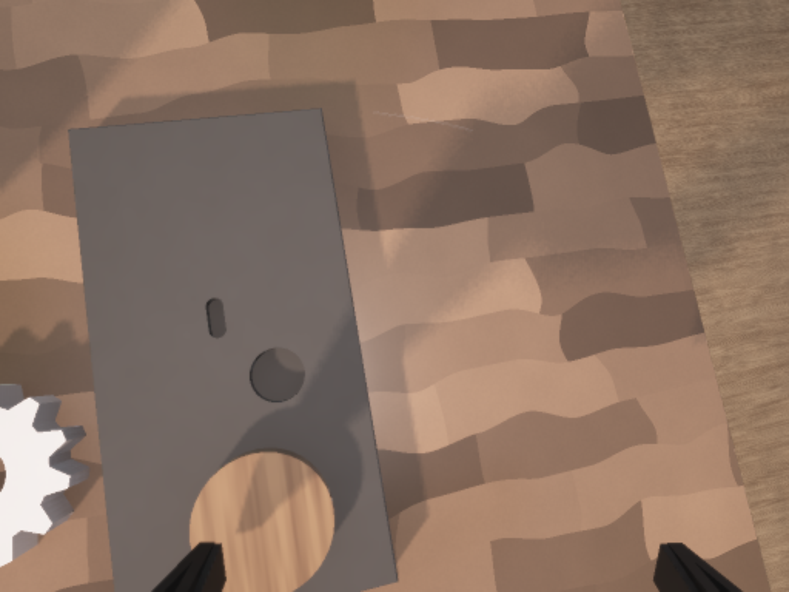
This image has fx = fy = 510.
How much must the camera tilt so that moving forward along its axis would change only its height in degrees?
12
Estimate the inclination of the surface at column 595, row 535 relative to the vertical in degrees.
90
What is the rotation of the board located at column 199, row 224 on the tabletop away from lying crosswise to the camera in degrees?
80
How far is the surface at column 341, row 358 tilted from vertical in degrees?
90
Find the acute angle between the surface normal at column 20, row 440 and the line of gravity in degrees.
0
